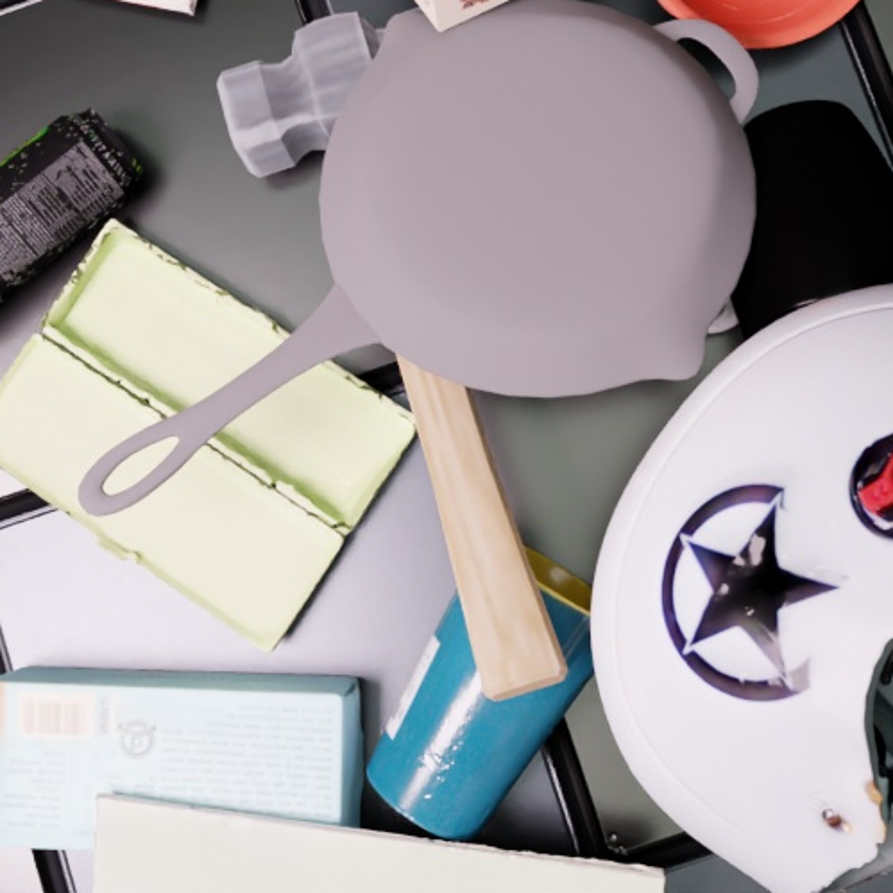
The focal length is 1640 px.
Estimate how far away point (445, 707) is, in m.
0.704
